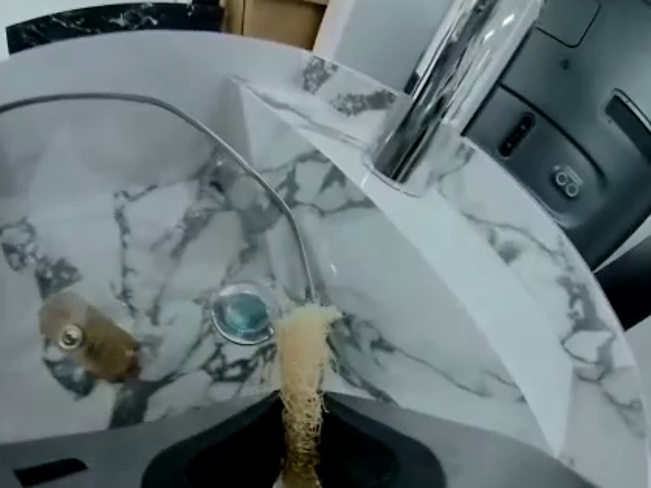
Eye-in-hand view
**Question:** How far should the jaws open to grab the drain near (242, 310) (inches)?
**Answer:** 2.2 in

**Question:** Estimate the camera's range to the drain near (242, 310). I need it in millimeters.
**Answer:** 200 mm

